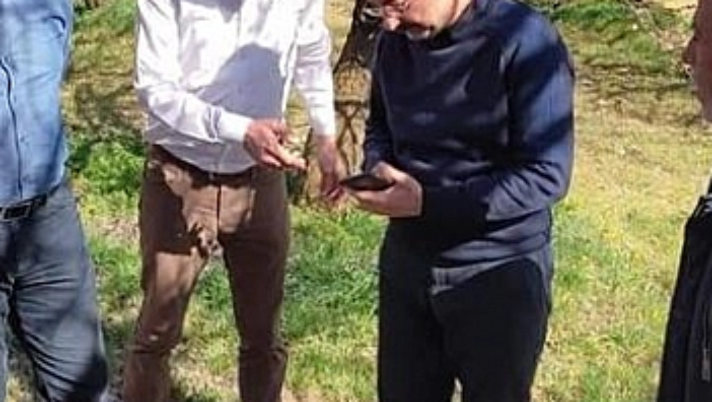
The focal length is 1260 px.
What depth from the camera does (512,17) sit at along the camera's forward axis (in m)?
2.74

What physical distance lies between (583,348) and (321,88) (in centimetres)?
191

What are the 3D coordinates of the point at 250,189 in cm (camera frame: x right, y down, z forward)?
(-28, -3, 330)

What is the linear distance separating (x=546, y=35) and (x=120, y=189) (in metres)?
4.47

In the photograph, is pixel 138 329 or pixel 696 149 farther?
pixel 696 149

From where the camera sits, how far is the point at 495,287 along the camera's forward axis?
9.15 feet

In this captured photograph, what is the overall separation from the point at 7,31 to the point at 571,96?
4.08 feet

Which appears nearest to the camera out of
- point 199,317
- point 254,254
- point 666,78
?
point 254,254

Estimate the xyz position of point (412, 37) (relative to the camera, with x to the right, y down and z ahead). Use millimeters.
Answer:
(125, -361, 2794)

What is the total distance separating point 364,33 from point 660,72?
723 cm

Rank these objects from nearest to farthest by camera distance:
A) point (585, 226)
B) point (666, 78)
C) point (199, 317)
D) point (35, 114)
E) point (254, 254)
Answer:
point (35, 114) < point (254, 254) < point (199, 317) < point (585, 226) < point (666, 78)

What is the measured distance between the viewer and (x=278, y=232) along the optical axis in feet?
11.1

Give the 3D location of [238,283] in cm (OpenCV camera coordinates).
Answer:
(-32, 22, 343)

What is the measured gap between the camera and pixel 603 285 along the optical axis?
5.76m

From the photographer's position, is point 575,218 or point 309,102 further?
point 575,218

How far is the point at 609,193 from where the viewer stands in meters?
8.11

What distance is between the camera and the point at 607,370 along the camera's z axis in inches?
187

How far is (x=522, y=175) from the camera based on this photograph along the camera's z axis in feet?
8.95

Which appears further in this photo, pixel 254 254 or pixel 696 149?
pixel 696 149

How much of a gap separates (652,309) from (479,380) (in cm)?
281

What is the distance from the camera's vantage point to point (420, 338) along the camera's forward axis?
9.73 feet

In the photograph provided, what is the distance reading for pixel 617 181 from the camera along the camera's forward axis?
8.53 metres

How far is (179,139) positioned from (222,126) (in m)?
0.20
